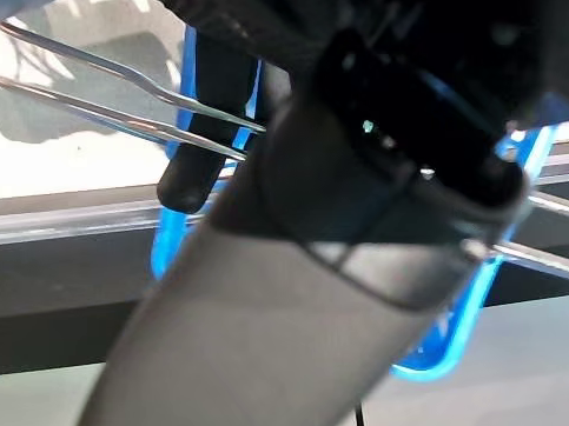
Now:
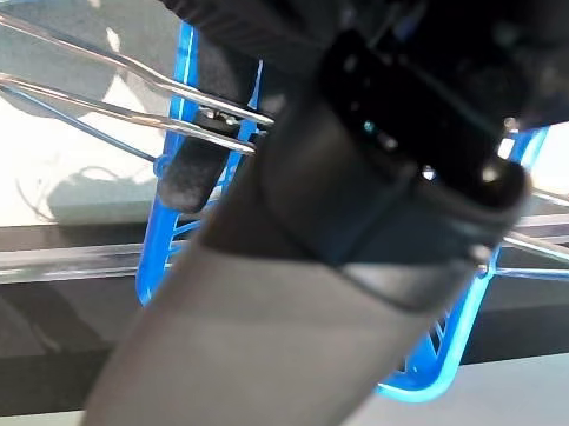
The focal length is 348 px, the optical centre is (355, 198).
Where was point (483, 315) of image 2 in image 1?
hidden
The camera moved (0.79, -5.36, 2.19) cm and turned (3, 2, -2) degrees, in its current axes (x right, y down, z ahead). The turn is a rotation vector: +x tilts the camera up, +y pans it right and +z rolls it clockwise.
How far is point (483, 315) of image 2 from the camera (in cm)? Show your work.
In image 1: hidden, so can't triangulate
Depth by eye ≈ 57.2 cm
